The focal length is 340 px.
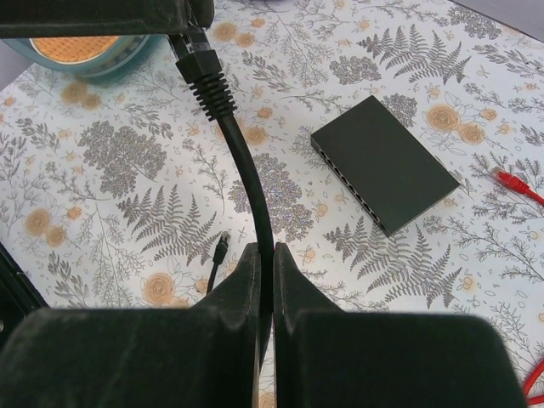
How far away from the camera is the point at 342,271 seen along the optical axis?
392 millimetres

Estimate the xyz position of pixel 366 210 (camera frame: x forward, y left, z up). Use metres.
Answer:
(0.404, -0.114, -0.003)

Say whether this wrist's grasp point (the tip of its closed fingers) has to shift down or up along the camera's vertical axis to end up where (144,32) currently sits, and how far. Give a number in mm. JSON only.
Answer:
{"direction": "up", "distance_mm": 73}

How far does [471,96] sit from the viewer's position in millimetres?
442

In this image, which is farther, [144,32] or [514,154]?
[514,154]

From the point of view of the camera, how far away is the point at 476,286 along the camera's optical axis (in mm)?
367

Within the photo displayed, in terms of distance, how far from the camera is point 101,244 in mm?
445

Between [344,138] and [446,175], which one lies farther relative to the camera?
[344,138]

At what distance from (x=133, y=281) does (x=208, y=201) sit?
0.140m

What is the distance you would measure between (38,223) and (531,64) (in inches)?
28.17

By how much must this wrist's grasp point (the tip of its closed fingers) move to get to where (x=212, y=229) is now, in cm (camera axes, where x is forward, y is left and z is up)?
(28.2, 7.6, -0.8)

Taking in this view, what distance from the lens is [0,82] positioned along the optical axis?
0.584 meters

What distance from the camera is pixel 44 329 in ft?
0.111

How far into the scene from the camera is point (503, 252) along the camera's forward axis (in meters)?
0.374

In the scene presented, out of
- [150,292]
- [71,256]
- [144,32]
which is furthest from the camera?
[71,256]

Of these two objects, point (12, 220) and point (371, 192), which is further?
point (12, 220)

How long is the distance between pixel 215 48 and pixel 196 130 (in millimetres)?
152

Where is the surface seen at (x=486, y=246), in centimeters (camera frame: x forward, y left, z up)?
(37.8, -24.5, -4.5)

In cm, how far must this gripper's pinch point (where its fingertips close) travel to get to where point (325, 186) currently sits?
29.2

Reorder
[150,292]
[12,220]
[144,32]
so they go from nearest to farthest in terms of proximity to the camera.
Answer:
[144,32]
[150,292]
[12,220]

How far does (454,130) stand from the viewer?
430 mm

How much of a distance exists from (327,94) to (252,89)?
111mm

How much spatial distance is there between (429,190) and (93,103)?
50.9cm

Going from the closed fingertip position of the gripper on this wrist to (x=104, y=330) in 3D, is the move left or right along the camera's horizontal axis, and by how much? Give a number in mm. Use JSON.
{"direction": "left", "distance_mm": 16}

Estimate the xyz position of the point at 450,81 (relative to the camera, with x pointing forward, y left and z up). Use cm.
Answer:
(45.4, -24.4, 17.4)

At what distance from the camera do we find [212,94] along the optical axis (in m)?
0.114
